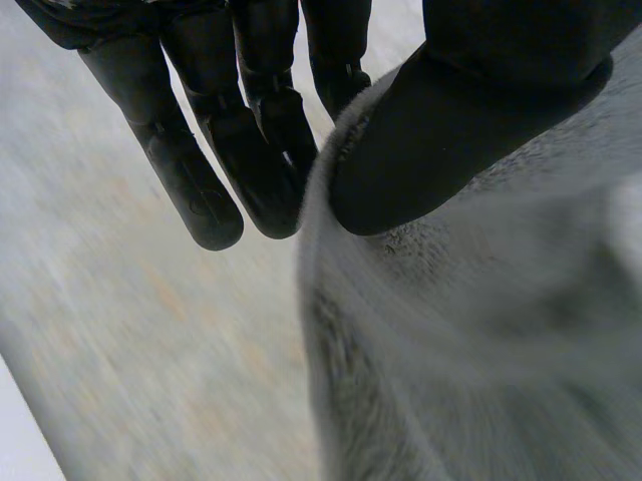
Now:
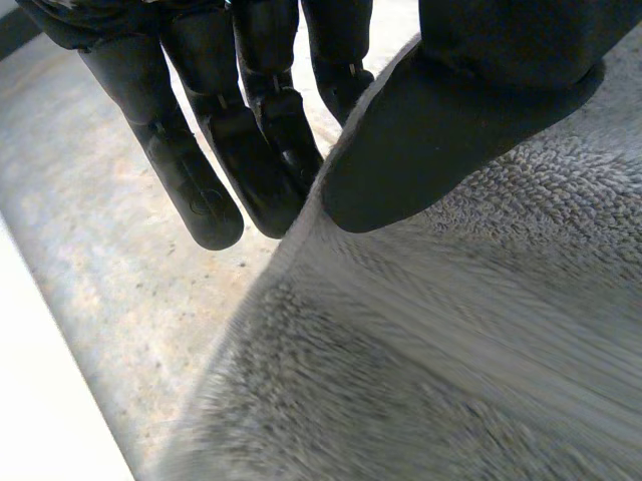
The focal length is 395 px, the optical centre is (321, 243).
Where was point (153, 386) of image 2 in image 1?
[51, 306]
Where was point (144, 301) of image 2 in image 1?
[46, 219]
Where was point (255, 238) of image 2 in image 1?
hidden
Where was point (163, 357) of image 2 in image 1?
[63, 278]
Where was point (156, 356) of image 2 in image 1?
[56, 276]
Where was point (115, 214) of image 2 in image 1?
[17, 123]
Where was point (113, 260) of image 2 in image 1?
[13, 172]
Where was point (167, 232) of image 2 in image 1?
[76, 150]
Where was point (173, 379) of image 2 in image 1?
[72, 300]
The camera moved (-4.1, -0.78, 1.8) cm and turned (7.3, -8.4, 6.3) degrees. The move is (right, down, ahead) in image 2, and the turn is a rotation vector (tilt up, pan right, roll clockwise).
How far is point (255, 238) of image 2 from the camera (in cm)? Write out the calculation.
In image 1: hidden, so can't triangulate
Depth by eye ≈ 62.8 cm
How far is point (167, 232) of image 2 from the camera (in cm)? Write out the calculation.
In image 1: (76, 150)
Lens distortion: small
With the camera's turn undone = (76, 150) rotated by (-7.3, 8.4, -6.3) degrees = (148, 228)
Shift in x = 148 − 167 = -19 px
Pixels from centre = 148 − 321 = -173 px
Depth = (focal length × move right − pixels from centre × move ahead) / shift = (395 × (-4.1) − (-173) × 1.8) / (-19) = (-1619.5 − (-311.4)) / (-19) = -1308.1 / (-19) = 68.8 cm
